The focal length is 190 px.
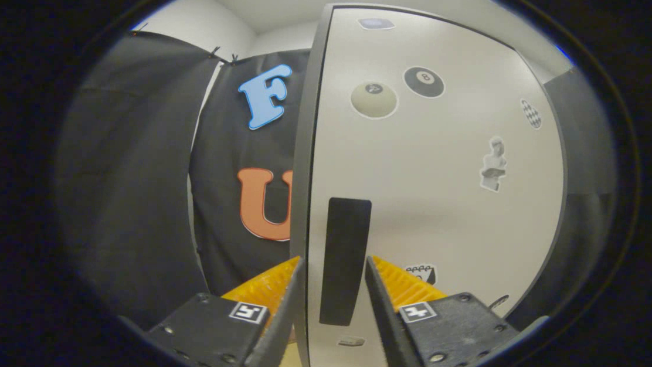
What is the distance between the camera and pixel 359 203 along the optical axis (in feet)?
0.48

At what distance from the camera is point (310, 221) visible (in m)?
0.15

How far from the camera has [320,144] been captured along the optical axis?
150 millimetres

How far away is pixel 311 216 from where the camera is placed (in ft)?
0.48

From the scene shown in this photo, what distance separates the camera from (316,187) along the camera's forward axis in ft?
0.49

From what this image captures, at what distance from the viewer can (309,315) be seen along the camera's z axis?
0.15 m

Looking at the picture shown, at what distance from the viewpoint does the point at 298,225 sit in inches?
5.86

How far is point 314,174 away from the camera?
0.15 m
